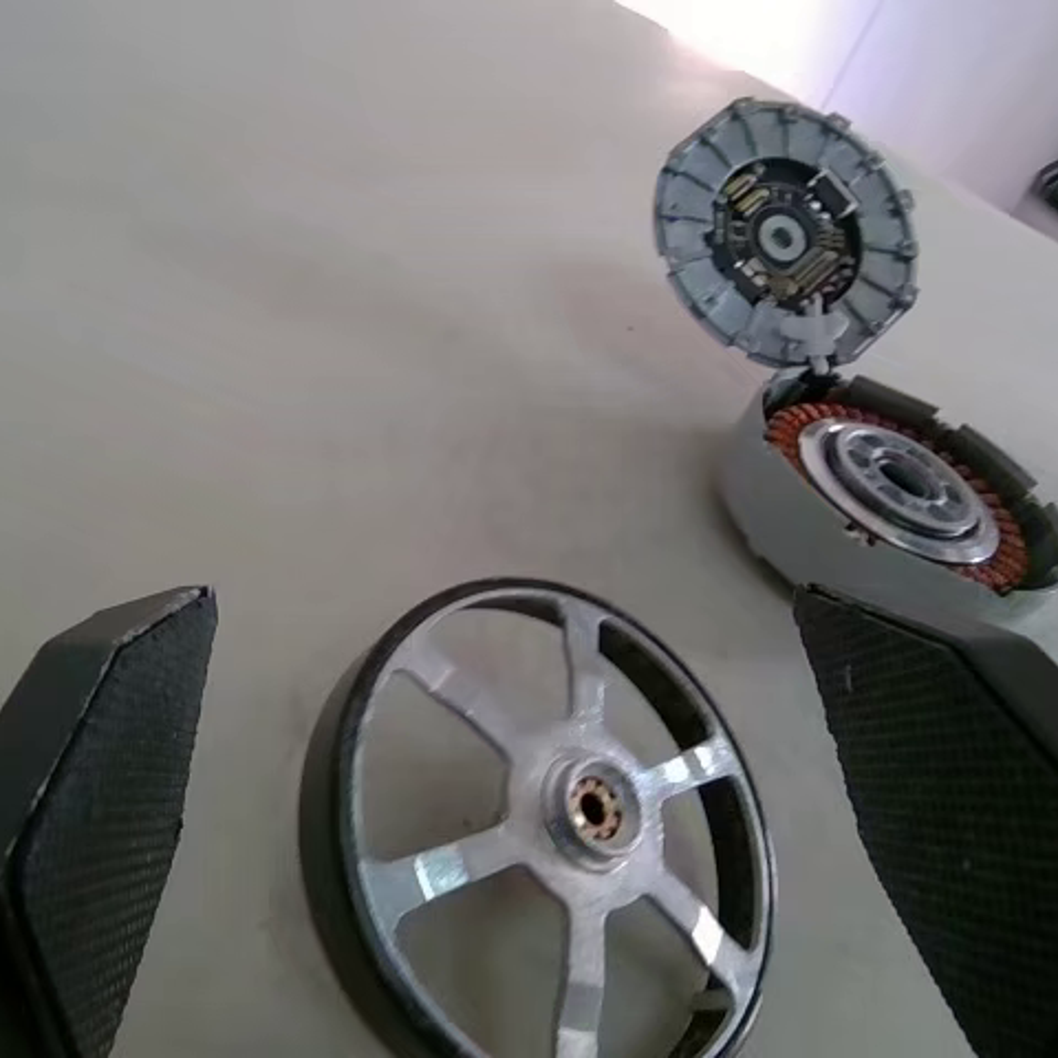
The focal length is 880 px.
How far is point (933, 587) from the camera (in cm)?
19.7
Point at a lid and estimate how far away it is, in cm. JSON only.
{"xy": [785, 232], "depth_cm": 25.1}
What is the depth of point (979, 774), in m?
0.070
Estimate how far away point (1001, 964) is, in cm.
6.9
